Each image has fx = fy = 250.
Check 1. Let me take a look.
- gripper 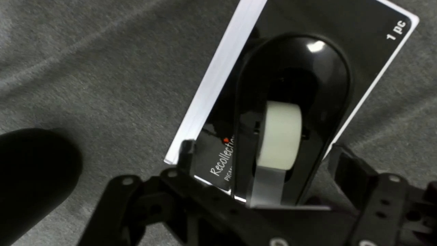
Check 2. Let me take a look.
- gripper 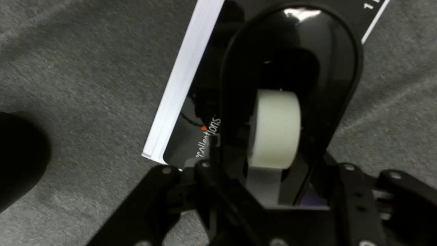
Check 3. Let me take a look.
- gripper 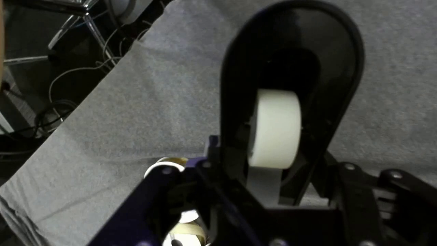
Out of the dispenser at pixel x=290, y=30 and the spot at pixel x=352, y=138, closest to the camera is the dispenser at pixel x=290, y=30.
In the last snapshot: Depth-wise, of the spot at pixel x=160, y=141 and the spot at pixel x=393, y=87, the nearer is the spot at pixel x=393, y=87.
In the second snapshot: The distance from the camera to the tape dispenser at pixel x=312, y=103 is 13.5cm.
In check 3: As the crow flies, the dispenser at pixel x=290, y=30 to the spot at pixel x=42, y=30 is 198.0cm.
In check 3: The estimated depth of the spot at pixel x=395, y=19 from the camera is 24.8cm.
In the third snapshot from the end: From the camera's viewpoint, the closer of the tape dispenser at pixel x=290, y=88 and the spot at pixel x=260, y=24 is the tape dispenser at pixel x=290, y=88.
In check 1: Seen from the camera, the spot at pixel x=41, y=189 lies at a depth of 20.1cm.
